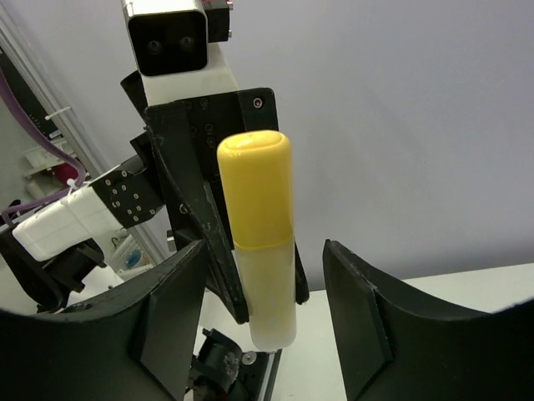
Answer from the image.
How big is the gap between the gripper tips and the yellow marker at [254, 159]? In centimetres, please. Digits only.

5.3

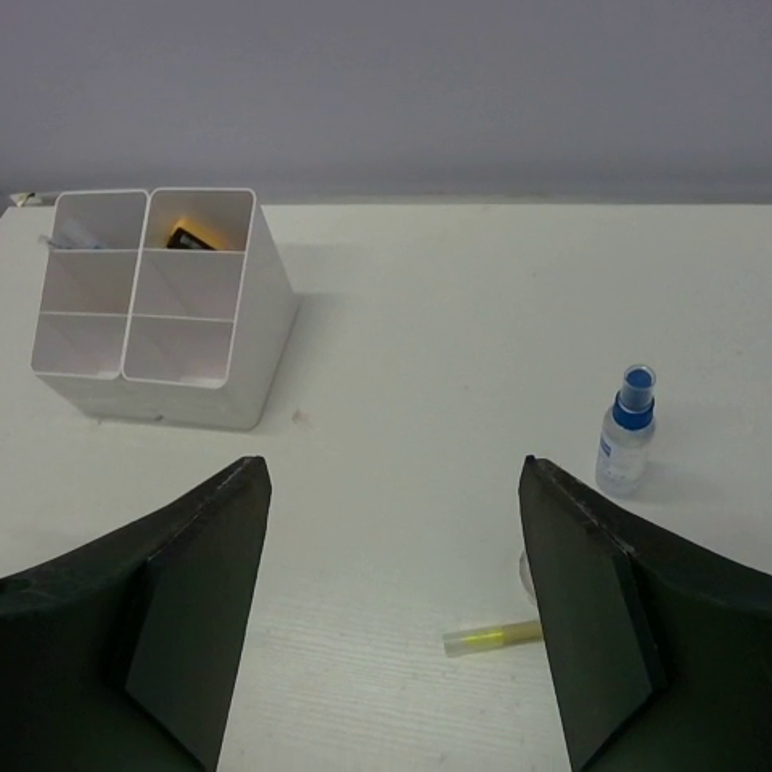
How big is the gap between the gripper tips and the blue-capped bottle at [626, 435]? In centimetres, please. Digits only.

26.9

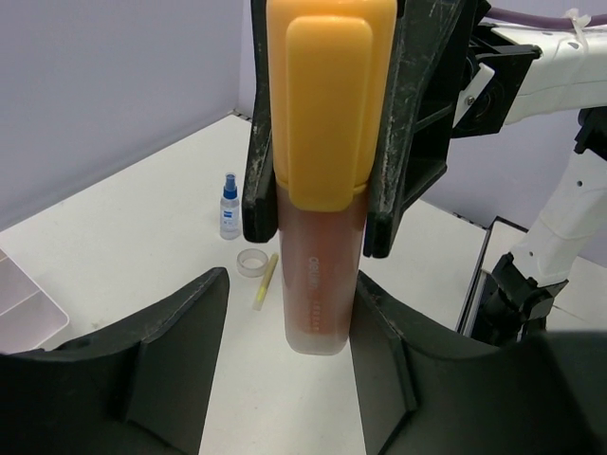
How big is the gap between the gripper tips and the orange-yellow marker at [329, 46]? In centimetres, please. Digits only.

9.8

